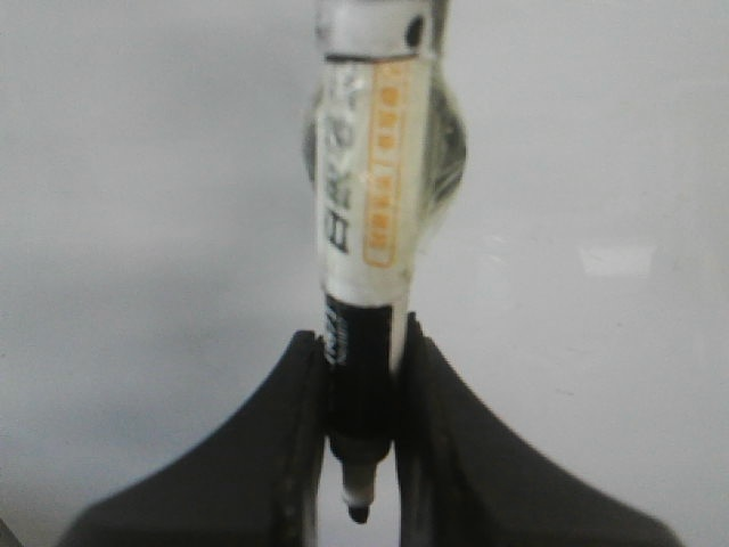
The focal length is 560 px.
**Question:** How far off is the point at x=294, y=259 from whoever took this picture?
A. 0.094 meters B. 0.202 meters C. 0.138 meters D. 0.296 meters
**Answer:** B

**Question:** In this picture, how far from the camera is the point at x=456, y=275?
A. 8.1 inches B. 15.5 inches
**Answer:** A

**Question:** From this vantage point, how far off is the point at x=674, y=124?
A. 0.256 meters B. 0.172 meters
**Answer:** B

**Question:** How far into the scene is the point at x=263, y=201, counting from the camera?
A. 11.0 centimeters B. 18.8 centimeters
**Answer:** B

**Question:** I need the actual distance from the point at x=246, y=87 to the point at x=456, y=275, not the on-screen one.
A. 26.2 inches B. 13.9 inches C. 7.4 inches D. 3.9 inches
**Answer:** D

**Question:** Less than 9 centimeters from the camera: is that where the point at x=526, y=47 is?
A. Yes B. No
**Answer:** B

